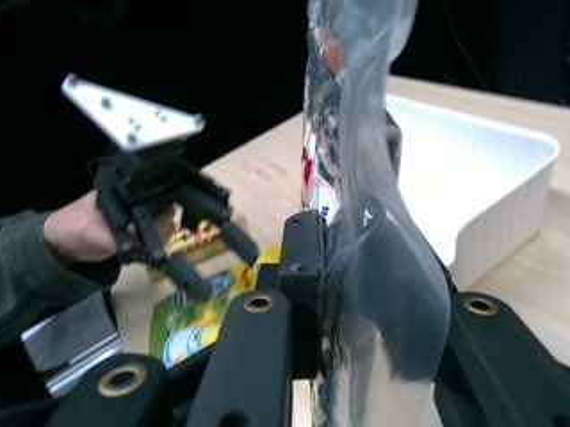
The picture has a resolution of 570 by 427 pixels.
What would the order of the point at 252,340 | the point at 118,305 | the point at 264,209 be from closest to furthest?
1. the point at 252,340
2. the point at 118,305
3. the point at 264,209

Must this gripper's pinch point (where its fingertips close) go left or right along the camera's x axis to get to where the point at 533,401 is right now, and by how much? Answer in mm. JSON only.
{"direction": "right", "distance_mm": 16}

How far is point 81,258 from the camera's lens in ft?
1.34

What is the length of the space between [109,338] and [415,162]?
1.22 m

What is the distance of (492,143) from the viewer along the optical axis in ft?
1.16

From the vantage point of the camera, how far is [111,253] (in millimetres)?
385

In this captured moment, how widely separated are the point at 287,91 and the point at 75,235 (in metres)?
1.07

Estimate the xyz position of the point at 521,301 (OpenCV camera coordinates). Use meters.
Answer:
(0.190, 0.071, 0.300)

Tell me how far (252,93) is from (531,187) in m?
1.10

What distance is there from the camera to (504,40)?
4.420 ft

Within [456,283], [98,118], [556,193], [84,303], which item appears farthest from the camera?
[84,303]

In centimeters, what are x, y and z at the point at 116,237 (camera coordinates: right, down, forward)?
(-12.3, 1.8, 29.0)

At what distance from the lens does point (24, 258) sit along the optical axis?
0.41 metres

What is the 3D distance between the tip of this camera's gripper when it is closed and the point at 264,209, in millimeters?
424

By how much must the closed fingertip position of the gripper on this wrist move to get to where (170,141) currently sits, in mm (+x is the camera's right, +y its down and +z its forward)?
(-104, -62, 193)

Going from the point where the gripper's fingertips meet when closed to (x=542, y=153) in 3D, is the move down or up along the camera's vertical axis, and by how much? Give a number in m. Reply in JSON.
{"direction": "up", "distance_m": 0.056}

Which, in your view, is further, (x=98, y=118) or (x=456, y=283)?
(x=456, y=283)

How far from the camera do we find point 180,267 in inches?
11.07

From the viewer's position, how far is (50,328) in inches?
57.29

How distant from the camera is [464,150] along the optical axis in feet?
1.27

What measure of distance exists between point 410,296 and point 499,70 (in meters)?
1.69

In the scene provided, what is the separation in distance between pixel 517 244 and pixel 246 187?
0.38m

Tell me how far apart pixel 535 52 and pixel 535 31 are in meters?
0.07

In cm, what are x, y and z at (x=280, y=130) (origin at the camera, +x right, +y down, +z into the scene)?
(-0.7, -15.2, 71.2)

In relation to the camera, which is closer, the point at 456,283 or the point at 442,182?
the point at 456,283

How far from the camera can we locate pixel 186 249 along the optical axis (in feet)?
1.58

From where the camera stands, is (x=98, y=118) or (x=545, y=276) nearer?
(x=98, y=118)
